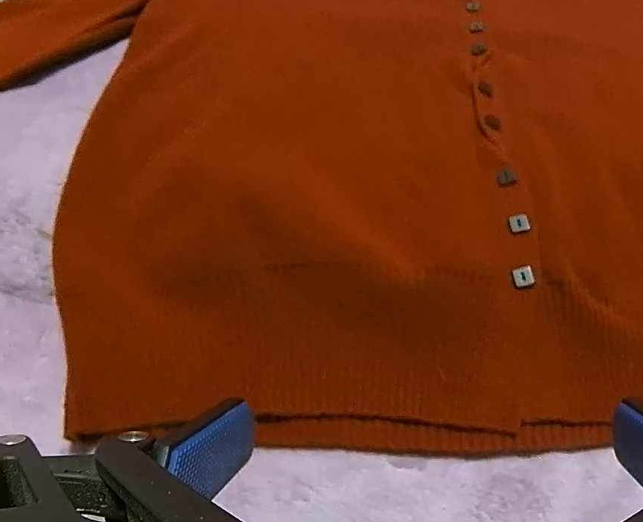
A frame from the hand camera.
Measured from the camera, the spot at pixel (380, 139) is 29.1 cm away.
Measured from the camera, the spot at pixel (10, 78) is 35.1 cm away.
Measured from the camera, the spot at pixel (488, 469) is 22.4 cm away.
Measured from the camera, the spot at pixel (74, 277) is 26.1 cm away.
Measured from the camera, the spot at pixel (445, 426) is 22.9 cm away.
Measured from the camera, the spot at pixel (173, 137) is 30.2 cm away.
